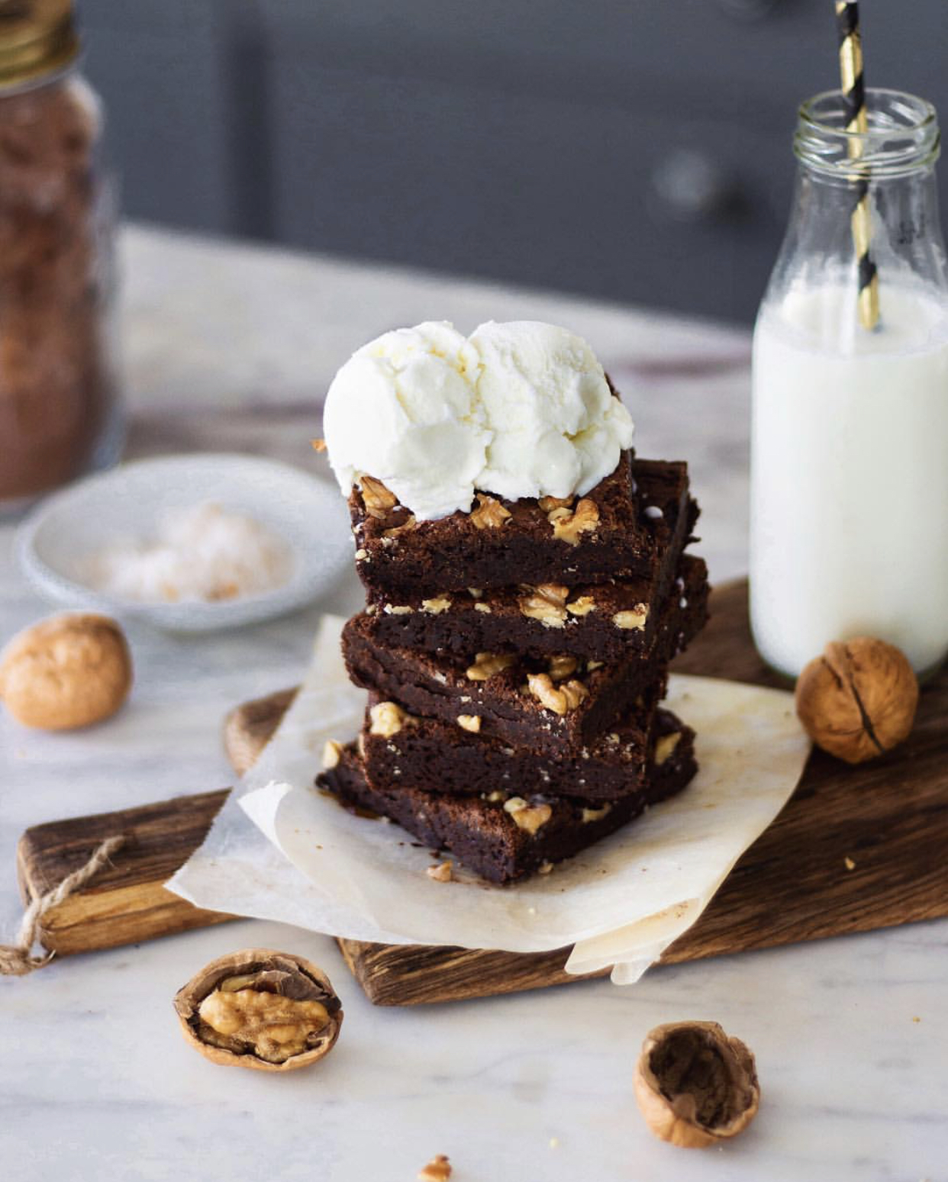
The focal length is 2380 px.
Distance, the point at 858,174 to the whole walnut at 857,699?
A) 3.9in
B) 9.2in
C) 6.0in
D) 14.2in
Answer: C
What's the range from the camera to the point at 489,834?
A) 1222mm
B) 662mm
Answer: B
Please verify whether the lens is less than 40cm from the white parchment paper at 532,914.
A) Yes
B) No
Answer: B
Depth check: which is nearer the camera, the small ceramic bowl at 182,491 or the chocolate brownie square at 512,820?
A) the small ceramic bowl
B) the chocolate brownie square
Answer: B
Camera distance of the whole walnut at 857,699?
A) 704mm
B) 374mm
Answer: A
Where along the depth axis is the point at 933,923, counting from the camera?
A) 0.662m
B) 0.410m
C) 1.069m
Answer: A
